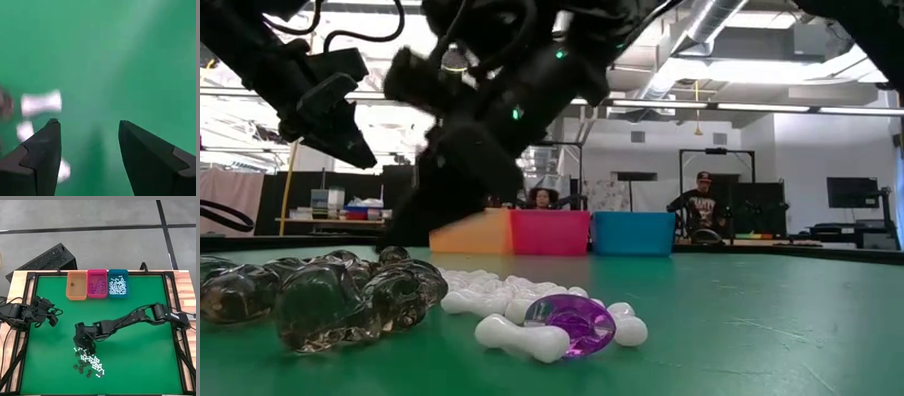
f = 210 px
[request] what depth is pixel 108,15 at
[reply] Approximately 171 millimeters.
[request] what depth is the blurred white sticks at 41,102 at
[reply] Approximately 130 millimeters.
[request] what depth is pixel 162,41 at
[reply] Approximately 178 millimeters.
[request] what depth is pixel 139,3 at
[reply] Approximately 185 millimeters.
